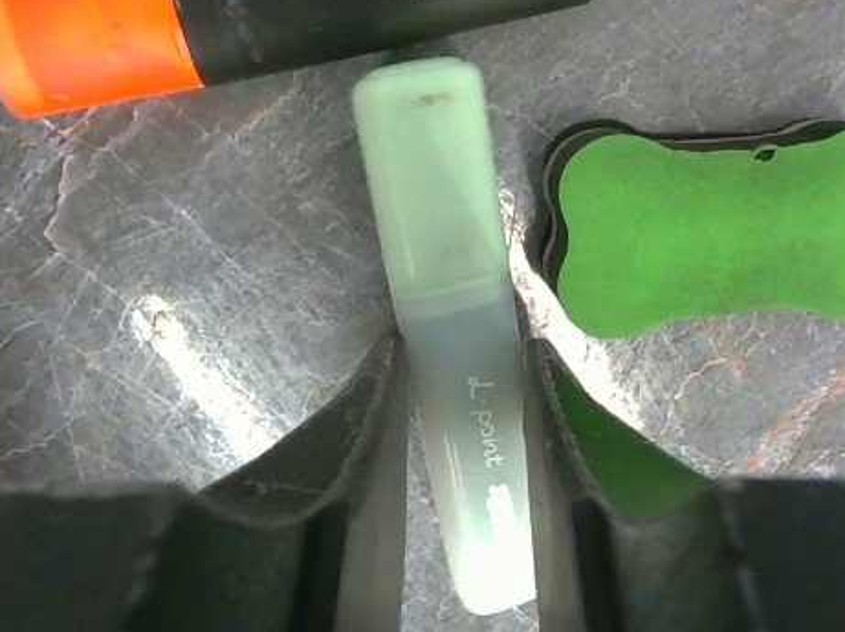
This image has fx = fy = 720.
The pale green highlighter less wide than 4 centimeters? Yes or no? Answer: Yes.
